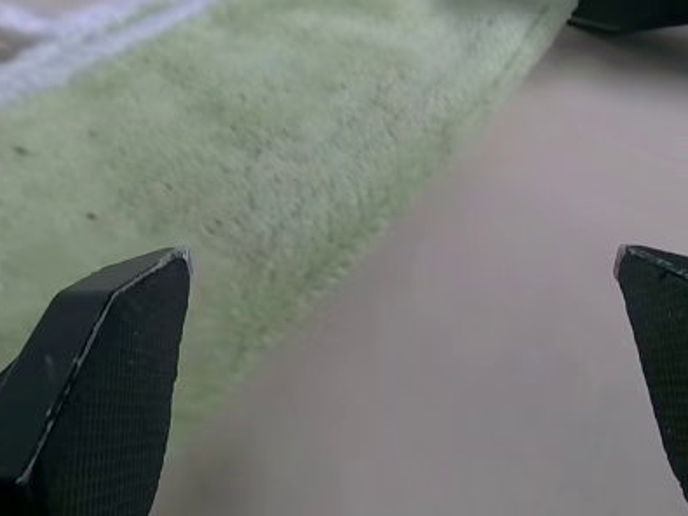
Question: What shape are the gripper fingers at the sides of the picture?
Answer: Wedge-like, narrowing towards the tips

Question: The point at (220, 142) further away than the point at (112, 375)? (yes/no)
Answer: yes

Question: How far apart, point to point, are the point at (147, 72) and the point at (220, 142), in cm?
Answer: Close to 3.9 centimetres.

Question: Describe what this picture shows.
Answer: A close, blurry view past two black gripper fingers shows a fuzzy pale green surface beside a plain greyish-pink one, with a whitish strip at the top left and a dark object at the top right.

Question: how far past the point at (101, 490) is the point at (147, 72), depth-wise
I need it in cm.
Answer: Something like 13.9 centimetres.

